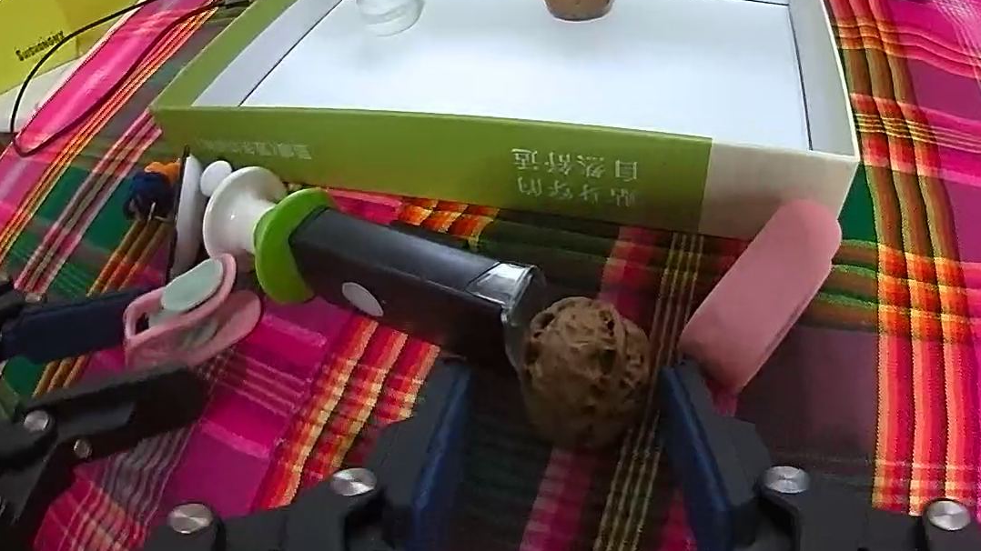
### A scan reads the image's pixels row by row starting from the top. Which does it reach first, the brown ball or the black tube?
The black tube

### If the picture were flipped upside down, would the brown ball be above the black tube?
Yes

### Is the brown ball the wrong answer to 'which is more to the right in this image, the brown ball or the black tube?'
No

